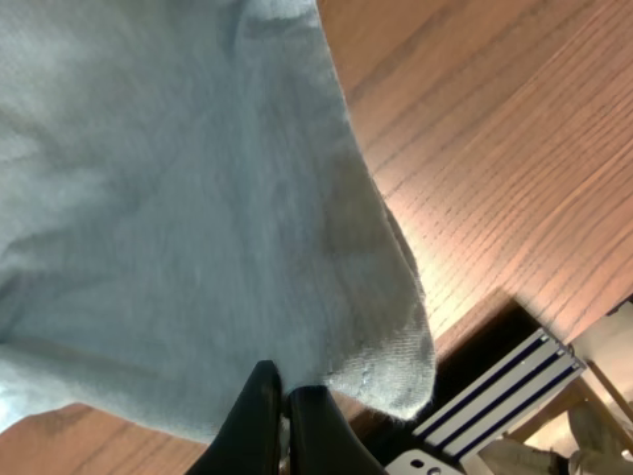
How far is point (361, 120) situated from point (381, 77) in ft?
0.064

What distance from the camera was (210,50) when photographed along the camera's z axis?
0.163 m

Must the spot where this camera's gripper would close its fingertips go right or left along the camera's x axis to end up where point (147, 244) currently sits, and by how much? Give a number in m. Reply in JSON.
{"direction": "left", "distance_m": 0.070}

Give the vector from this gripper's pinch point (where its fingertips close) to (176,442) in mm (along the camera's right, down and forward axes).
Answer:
(-79, 92, 163)

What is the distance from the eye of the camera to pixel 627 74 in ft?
0.696

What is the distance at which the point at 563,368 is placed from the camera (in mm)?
275

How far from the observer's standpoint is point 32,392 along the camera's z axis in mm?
205

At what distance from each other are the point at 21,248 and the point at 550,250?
0.899 feet

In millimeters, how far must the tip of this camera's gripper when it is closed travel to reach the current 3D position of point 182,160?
120

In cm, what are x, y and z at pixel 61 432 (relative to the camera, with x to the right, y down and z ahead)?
(-14.8, 11.3, 23.5)

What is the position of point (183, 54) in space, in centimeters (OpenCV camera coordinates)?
(-5.2, -7.1, 16.2)

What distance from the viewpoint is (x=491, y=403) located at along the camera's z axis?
0.276 meters

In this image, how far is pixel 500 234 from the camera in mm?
240

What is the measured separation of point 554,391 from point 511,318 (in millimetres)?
60

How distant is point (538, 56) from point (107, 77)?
0.185 m

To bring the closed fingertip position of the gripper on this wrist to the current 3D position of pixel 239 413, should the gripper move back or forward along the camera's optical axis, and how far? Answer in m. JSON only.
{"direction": "back", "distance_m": 0.027}

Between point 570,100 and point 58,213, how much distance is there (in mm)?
241

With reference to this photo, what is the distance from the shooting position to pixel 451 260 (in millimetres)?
240

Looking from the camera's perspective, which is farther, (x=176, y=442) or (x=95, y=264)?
(x=176, y=442)

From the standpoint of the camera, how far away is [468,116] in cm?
20.3

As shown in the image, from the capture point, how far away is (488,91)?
0.200 m

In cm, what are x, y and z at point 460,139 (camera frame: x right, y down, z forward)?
(6.8, -4.6, 20.7)

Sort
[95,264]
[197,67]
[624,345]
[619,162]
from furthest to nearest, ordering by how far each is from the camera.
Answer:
[624,345]
[619,162]
[95,264]
[197,67]

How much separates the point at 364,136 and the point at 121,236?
0.392 ft

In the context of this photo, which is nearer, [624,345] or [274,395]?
[274,395]

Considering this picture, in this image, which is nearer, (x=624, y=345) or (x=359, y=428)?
(x=359, y=428)

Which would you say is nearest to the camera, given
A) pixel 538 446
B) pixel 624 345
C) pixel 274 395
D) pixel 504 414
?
pixel 274 395
